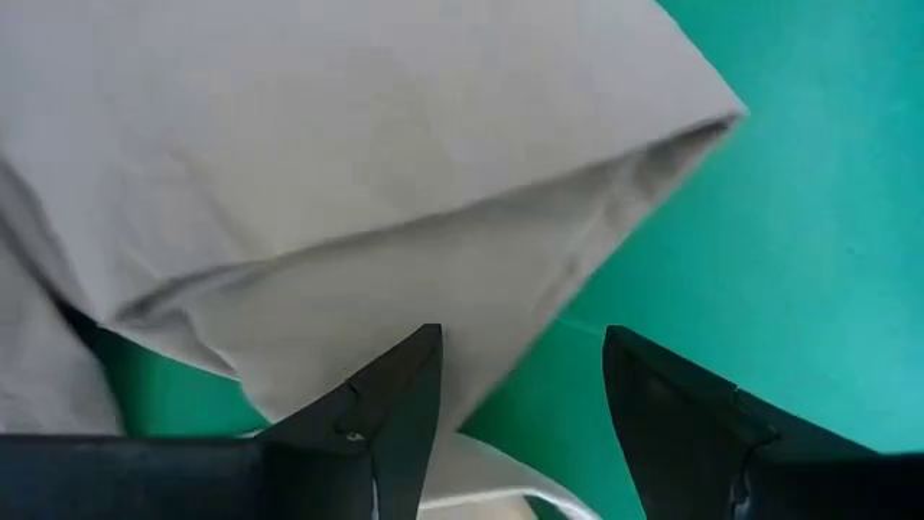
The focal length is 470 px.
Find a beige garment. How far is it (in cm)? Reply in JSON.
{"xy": [325, 172], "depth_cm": 11.4}
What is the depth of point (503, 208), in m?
0.119
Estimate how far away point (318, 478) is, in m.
0.044
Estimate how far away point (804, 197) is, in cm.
13.2
